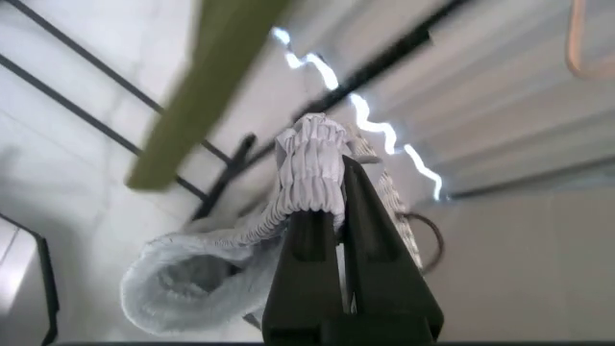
What's the z-distance of pixel 516,147 from the camera? Answer in centimetres. No need to be exact. -> 131 centimetres
the depth at pixel 455,40? Answer in centimetres. No need to be exact. -> 104 centimetres
Depth to pixel 562,193, please. Answer in centimetres. No need to be exact. -> 108 centimetres
Which has the larger depth value, pixel 208,202 or pixel 107,192? -> pixel 208,202
Please determine how far apart pixel 208,202 and pixel 107,192 are. Answer in centimetres. No need to be exact. -> 25 centimetres
How far from the camera would you say pixel 83,332 is? Answer in centimetres. No need to be exact. -> 69 centimetres
Need depth of pixel 55,256 from the camera. Answer in centimetres. No need to be exact. -> 69 centimetres
what is distance between pixel 55,256 and pixel 516,147
Answer in centimetres. No need to be exact. -> 162 centimetres
